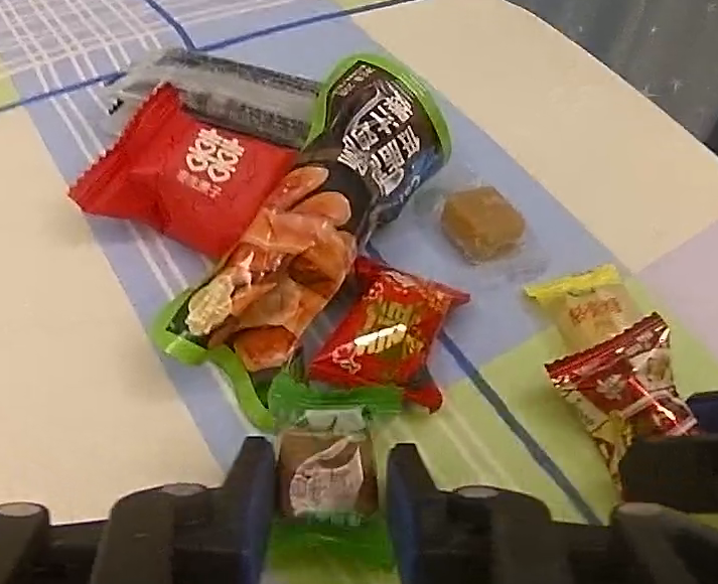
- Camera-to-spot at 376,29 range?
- Roughly 32.0 cm
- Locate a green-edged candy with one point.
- 329,475
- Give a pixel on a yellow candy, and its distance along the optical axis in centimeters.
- 591,304, 21.5 cm
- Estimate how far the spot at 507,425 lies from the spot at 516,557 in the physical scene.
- Roughly 11.1 cm
